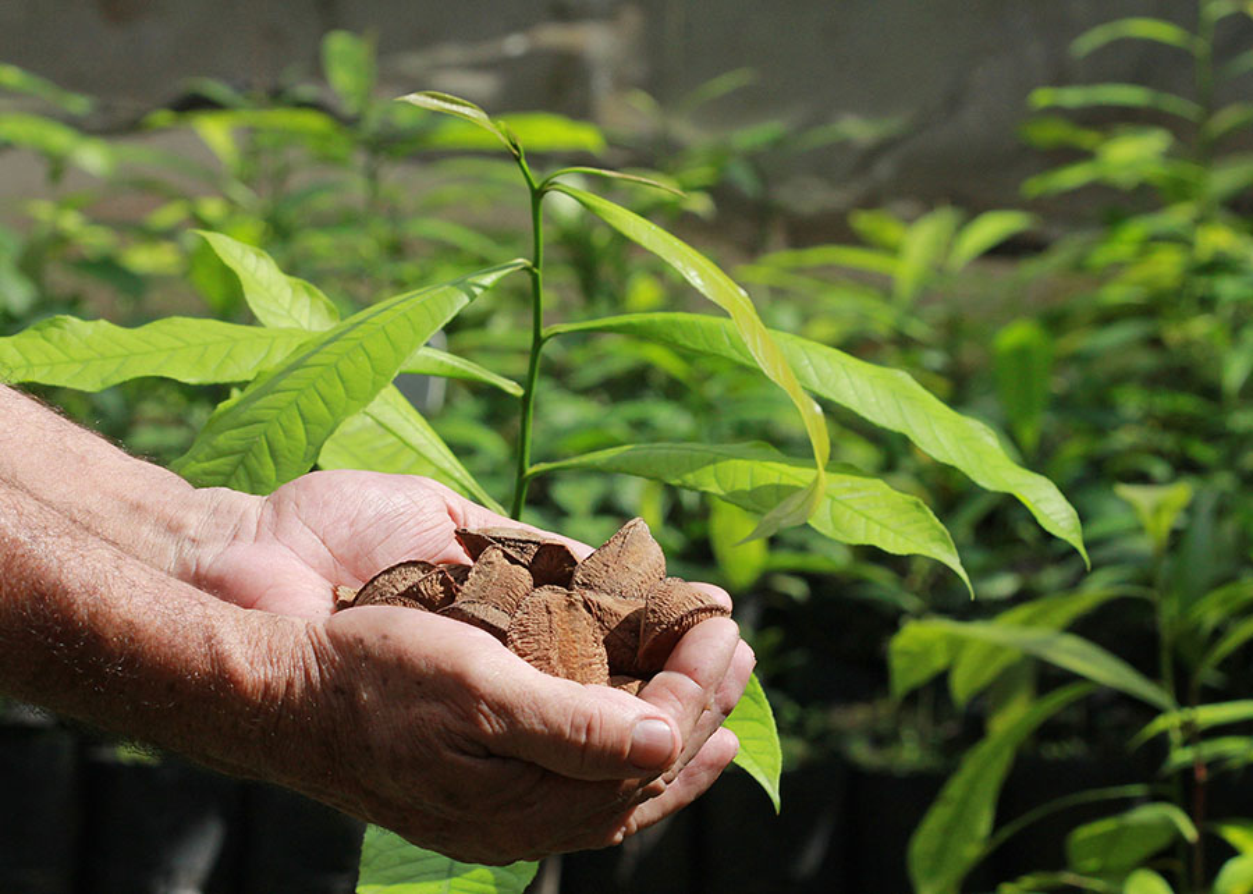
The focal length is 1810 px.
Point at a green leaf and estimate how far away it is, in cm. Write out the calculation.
Pixel: (869, 401)
Endpoints: (556, 326), (1078, 518)
Span in the image = √((1078 - 556)² + (518 - 326)²) = 556 px
Actual span ≈ 20.3 cm
Distance from the camera = focal length · actual span / span in the image = 1810 · 20.3 / 556 = 66.1 cm
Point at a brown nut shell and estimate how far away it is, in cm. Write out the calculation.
Pixel: (558, 637)
Endpoints: (522, 603), (607, 681)
Span in the image = √((607 - 522)² + (681 - 603)²) = 115 px
Actual span ≈ 3.9 cm
Distance from the camera = focal length · actual span / span in the image = 1810 · 3.9 / 115 = 61.4 cm
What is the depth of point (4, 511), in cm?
58.7
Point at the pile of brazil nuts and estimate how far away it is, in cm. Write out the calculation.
Pixel: (556, 602)
Endpoints: (339, 588), (726, 613)
Span in the image = √((726 - 339)² + (613 - 588)²) = 388 px
Actual span ≈ 13.6 cm
Distance from the camera = focal length · actual span / span in the image = 1810 · 13.6 / 388 = 63.4 cm
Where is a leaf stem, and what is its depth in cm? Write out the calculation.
Pixel: (535, 341)
Endpoints: (518, 517), (524, 158)
Span in the image = √((524 - 518)² + (517 - 158)²) = 359 px
Actual span ≈ 13.7 cm
Distance from the camera = focal length · actual span / span in the image = 1810 · 13.7 / 359 = 69.1 cm
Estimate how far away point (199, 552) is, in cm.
66.2
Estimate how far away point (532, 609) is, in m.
0.620
